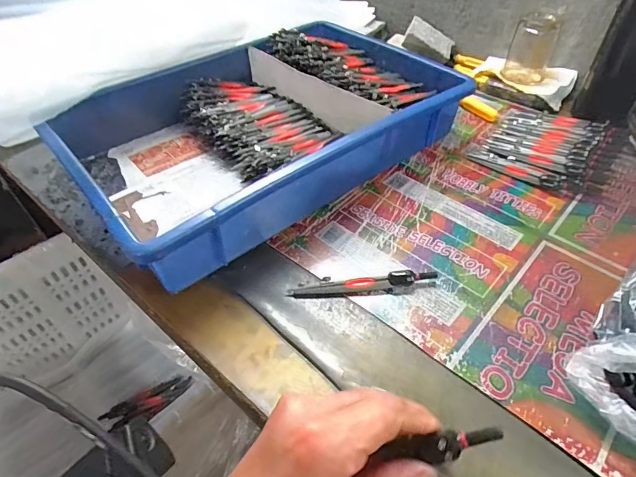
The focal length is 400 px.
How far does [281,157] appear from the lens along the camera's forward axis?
1.360 ft

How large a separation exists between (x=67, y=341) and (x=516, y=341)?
66.5 centimetres

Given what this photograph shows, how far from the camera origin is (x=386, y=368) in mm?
305

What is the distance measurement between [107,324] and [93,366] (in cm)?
7.4

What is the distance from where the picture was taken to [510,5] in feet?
1.926

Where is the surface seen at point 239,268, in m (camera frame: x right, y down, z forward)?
(-0.073, 0.028, 0.374)

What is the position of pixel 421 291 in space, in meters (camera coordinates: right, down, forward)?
(0.091, 0.047, 0.355)

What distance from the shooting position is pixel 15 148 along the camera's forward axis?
1.623ft

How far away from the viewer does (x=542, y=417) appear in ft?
0.916

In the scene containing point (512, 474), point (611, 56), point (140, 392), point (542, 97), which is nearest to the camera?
point (512, 474)

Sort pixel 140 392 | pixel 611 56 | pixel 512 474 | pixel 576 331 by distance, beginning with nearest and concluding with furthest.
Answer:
pixel 512 474
pixel 576 331
pixel 611 56
pixel 140 392

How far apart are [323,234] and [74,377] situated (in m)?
0.543

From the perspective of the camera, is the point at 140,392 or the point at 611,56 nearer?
the point at 611,56

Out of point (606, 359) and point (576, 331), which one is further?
point (576, 331)

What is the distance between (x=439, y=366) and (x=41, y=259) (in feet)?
1.760

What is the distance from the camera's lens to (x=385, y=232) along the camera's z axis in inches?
16.01

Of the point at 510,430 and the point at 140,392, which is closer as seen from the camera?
the point at 510,430

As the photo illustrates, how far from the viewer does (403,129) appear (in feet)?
1.466

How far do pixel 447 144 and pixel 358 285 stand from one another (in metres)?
0.260

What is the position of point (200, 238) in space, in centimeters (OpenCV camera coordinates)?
(-9.3, 0.0, 31.9)

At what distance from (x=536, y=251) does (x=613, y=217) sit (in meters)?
0.108

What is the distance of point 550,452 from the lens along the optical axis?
0.867ft

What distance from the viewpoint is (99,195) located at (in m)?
0.335
